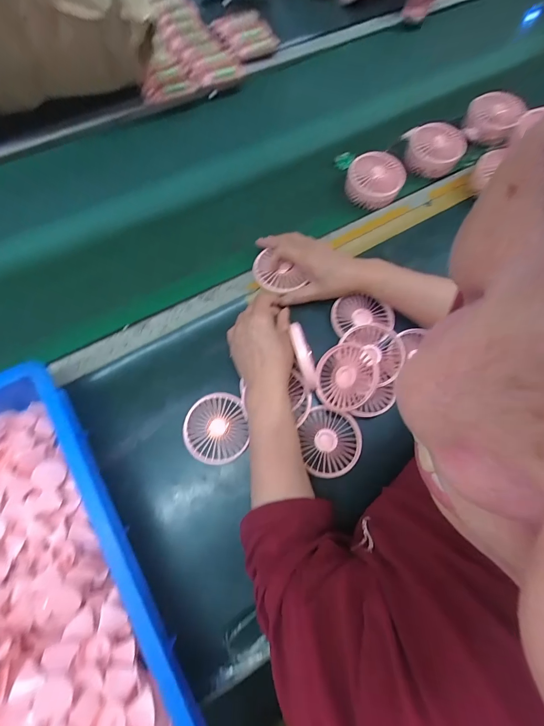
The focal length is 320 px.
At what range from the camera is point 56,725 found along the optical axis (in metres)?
0.275

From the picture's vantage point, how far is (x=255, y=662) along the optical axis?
34.9cm

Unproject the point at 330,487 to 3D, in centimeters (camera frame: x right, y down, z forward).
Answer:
(7.7, 16.3, 41.9)

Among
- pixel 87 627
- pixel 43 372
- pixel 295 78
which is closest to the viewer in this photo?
pixel 87 627

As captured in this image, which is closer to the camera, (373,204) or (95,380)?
(95,380)

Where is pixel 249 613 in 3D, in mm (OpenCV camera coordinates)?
(-26, 288, 369)

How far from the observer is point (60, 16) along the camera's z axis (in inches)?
18.88

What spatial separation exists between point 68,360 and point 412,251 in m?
0.548

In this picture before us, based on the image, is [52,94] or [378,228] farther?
[52,94]

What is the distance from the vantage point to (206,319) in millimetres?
447

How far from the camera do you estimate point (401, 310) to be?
1.520 feet

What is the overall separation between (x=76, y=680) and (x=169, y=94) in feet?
2.802

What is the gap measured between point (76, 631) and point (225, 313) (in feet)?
1.234

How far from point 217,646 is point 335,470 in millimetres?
235

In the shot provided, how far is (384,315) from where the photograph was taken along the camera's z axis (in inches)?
18.79

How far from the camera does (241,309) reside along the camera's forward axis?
454mm

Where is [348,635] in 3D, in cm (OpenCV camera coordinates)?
(3.9, 13.8, 16.2)

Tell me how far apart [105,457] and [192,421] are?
0.390 ft

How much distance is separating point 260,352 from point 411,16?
847 millimetres

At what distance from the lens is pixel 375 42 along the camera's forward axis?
2.309 ft

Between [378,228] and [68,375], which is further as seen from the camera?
[378,228]

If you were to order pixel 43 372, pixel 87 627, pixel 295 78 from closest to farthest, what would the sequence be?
pixel 87 627 → pixel 43 372 → pixel 295 78

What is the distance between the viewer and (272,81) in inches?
24.66
